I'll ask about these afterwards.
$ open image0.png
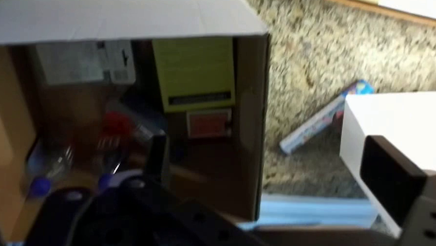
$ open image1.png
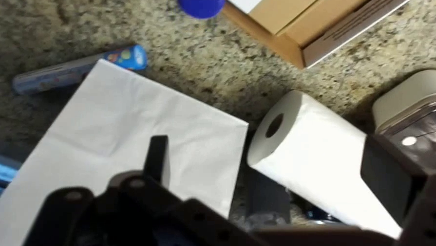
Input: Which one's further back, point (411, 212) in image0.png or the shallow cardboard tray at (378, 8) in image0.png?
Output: The shallow cardboard tray at (378, 8) in image0.png is more distant.
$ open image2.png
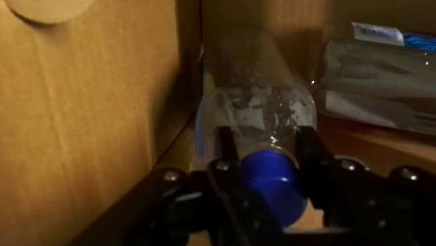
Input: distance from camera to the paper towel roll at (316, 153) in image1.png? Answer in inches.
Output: It's about 19.5 inches away.
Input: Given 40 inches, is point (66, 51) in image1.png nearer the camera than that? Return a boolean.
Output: True
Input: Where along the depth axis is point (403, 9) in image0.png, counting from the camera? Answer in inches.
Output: Roughly 25.8 inches from the viewpoint.
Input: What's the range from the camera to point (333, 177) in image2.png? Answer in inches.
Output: The depth is 4.9 inches.
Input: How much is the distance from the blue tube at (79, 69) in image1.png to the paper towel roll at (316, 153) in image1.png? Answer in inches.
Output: It comes to 14.1 inches.
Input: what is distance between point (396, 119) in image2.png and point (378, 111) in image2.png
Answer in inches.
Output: That's roughly 0.5 inches.
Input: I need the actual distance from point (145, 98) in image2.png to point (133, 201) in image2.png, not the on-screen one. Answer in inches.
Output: The distance is about 3.2 inches.
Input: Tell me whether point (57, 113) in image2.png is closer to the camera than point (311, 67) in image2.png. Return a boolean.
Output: True
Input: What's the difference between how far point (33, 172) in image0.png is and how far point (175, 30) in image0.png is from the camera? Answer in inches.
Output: By about 8.0 inches.
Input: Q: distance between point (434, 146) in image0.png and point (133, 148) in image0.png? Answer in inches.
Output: It comes to 20.5 inches.
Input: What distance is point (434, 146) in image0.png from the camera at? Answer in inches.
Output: Roughly 23.1 inches from the viewpoint.
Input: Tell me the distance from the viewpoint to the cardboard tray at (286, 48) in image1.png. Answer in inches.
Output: Roughly 18.5 inches from the viewpoint.
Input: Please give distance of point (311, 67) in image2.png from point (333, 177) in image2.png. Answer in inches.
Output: Close to 7.1 inches.
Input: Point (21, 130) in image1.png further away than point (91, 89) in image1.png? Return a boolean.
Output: True
